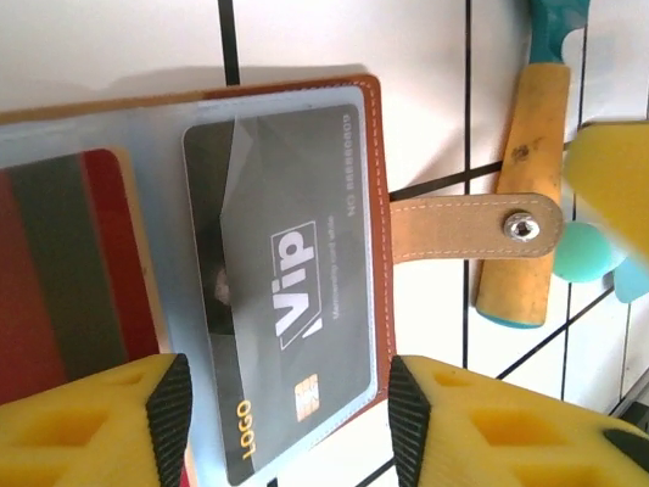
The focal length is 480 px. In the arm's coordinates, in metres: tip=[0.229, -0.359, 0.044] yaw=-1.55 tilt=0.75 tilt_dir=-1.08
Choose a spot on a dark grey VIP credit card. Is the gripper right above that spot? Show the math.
Dark grey VIP credit card: at (275, 180)
Where the gripper would land: (233, 342)
Error right in the picture: about 0.013 m
Error up in the picture: about 0.037 m
Picture right, in the arm's axes = (cos(yaw), sin(yaw)) = (cos(-1.55), sin(-1.55)) = (0.021, -1.000)
Picture up, in the arm's axes = (-sin(yaw), cos(yaw)) = (1.000, 0.021)
Move = error right * picture right + error up * picture up = 0.013 * (0.021, -1.000) + 0.037 * (1.000, 0.021) = (0.037, -0.012) m
New position = tip + move = (0.229, -0.359) + (0.037, -0.012) = (0.266, -0.371) m
Length of the move = sqrt(0.037^2 + (-0.012)^2) = 0.039 m
Lined up (within 0.02 m)? 0.039 >= 0.02, so no
